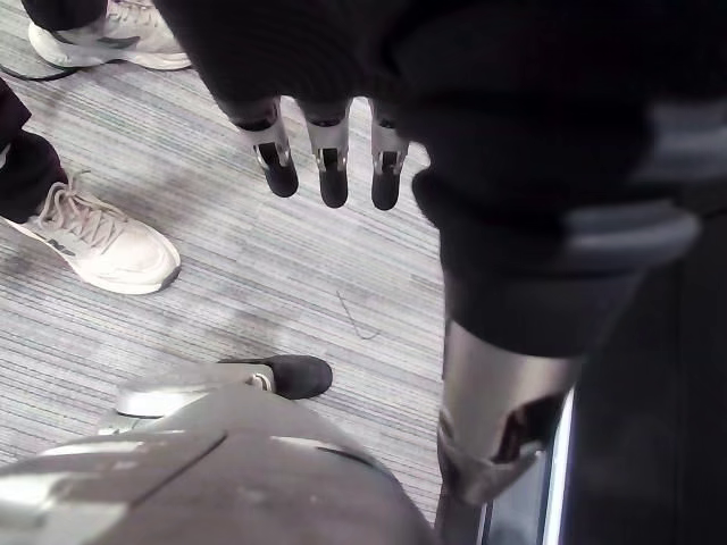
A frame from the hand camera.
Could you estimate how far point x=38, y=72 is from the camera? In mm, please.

546

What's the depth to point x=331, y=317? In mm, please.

583

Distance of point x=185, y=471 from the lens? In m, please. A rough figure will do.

0.12

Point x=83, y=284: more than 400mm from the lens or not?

yes

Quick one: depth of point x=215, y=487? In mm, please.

115

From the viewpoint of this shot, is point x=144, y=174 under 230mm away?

no

